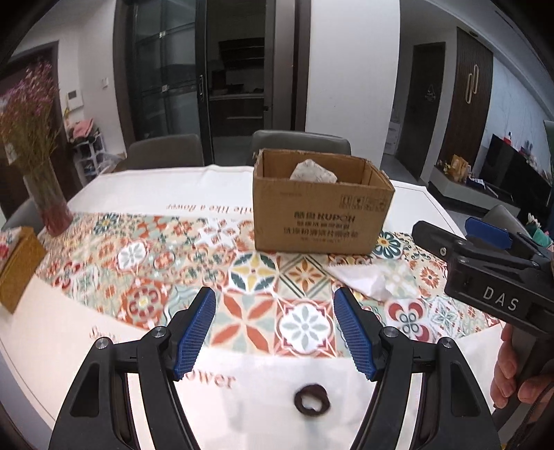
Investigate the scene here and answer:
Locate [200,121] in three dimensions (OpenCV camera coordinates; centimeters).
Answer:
(-56.7, -87.7, 140.4)

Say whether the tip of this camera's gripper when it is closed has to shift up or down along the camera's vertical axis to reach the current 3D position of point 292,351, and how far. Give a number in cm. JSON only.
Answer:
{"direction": "down", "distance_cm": 12.6}

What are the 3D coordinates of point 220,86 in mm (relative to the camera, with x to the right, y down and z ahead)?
(-938, -2579, 2939)

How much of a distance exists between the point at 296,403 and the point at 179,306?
0.23 meters

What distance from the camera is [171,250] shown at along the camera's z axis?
403 mm

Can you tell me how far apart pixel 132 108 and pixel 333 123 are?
1681mm

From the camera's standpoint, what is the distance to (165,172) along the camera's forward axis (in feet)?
2.26

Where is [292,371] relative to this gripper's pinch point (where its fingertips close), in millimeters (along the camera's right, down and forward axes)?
(24, 146, 111)

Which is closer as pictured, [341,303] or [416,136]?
[341,303]

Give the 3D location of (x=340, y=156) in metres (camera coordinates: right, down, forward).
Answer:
(0.138, -0.166, 0.411)

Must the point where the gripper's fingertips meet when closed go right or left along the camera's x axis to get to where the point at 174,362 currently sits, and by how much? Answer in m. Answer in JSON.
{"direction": "left", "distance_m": 0.038}

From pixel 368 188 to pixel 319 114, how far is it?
1188 millimetres

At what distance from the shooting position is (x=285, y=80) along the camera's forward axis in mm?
1214

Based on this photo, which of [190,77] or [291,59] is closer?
[291,59]

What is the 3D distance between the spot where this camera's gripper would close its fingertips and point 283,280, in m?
0.23

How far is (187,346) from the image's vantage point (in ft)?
0.25

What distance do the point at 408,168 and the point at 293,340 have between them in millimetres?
3372

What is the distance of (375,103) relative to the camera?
1098 millimetres

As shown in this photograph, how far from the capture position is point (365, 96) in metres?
1.08

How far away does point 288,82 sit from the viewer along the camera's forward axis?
120.0cm

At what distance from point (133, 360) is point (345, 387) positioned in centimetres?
26.7

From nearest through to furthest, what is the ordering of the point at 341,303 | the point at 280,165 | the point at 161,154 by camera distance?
the point at 341,303, the point at 280,165, the point at 161,154

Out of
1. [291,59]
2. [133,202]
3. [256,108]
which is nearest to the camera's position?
[133,202]

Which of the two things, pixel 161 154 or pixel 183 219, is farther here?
pixel 161 154

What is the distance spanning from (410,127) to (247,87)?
8.866 feet

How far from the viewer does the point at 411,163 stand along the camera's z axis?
8.513 feet

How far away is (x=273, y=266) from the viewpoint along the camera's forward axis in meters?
0.38
